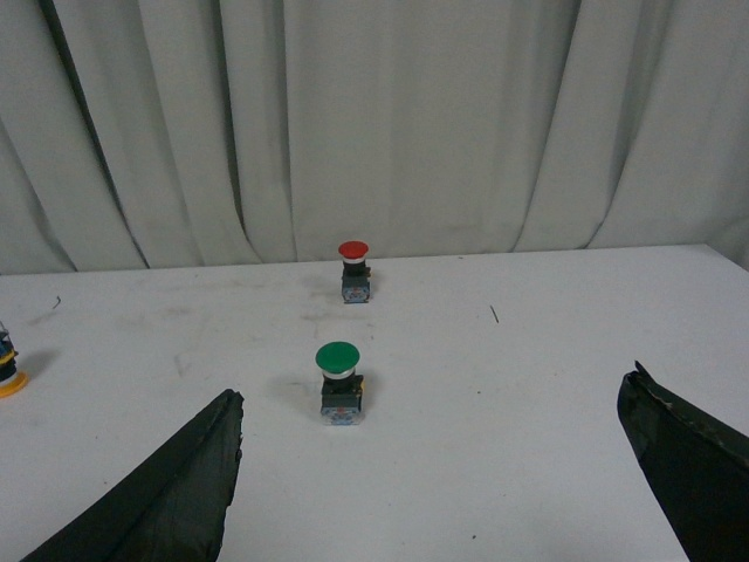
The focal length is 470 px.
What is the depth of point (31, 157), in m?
0.590
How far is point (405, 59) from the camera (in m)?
0.545
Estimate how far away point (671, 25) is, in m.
0.536
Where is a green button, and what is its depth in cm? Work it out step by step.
Location: (336, 357)
Edge pixels: (316, 357), (358, 357)
Size in the image = 358 - 316 = 42 px
Actual size ~ 3.6 cm
Distance from the camera = focal length * actual size / size in the image = 470 * 3.6 / 42 = 40.3 cm
